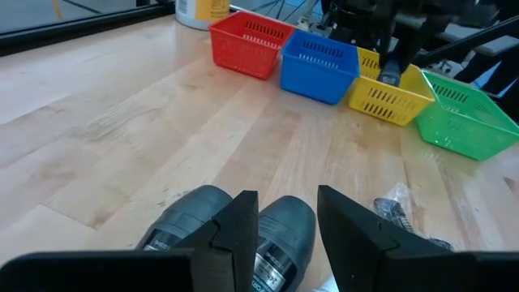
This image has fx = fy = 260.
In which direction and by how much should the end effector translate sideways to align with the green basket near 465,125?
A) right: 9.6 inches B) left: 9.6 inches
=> A
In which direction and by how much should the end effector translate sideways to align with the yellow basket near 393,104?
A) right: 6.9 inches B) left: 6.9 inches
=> A
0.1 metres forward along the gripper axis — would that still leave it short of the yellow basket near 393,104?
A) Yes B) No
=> A
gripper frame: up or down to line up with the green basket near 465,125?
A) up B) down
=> B
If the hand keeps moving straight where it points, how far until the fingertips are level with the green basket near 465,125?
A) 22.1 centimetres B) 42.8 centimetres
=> A
